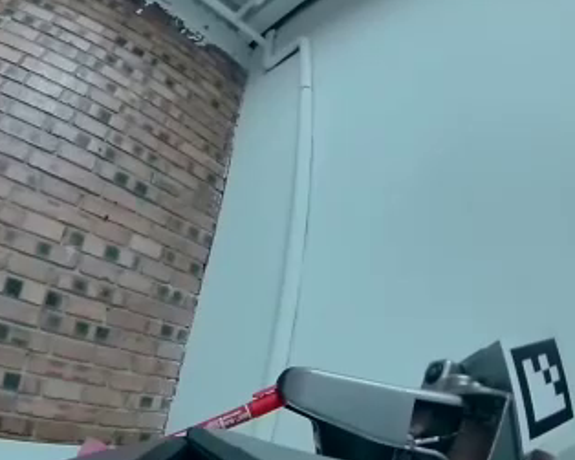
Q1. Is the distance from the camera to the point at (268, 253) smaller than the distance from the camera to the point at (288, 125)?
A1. yes

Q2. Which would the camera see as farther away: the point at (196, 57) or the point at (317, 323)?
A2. The point at (196, 57), by depth.

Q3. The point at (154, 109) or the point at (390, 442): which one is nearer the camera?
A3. The point at (390, 442) is in front.

